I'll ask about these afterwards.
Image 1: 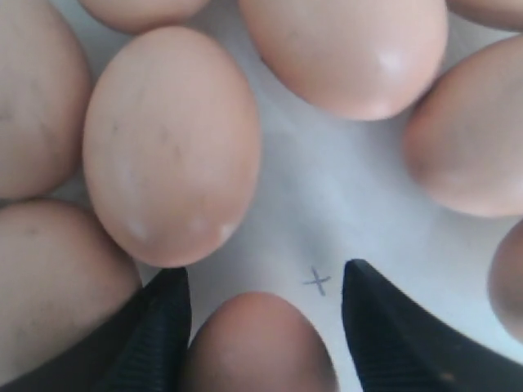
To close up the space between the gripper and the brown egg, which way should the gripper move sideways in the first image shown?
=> left
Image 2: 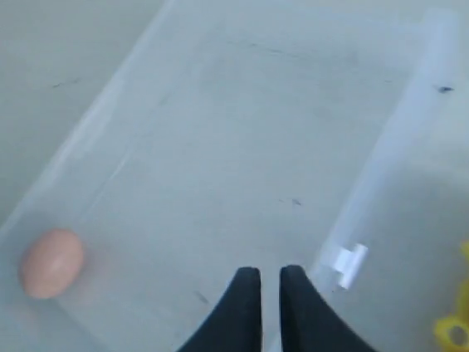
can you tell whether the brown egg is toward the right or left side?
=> left
